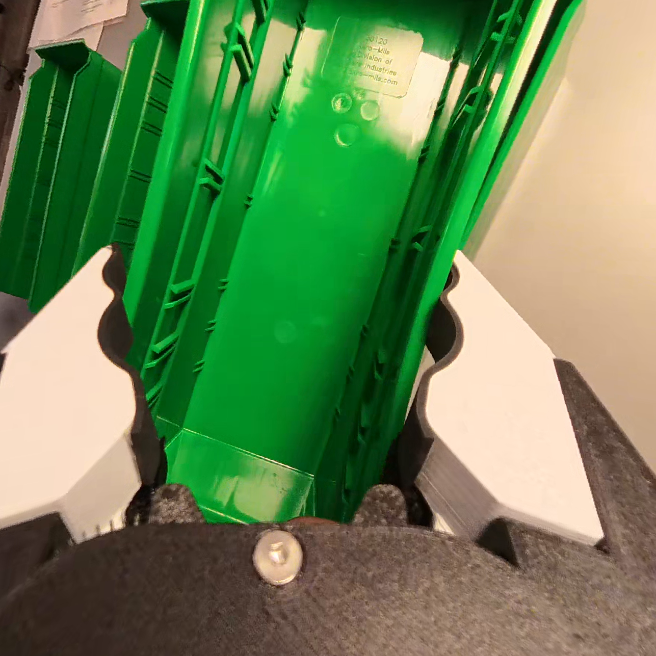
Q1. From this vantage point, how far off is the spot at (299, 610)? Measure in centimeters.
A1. 5.1 cm

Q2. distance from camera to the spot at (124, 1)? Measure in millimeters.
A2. 463 mm

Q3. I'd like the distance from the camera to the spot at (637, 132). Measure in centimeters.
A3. 25.3 cm

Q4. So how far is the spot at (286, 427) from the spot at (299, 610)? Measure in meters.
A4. 0.172 m

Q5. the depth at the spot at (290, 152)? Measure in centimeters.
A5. 19.6 cm

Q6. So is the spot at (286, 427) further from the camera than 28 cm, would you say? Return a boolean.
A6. false

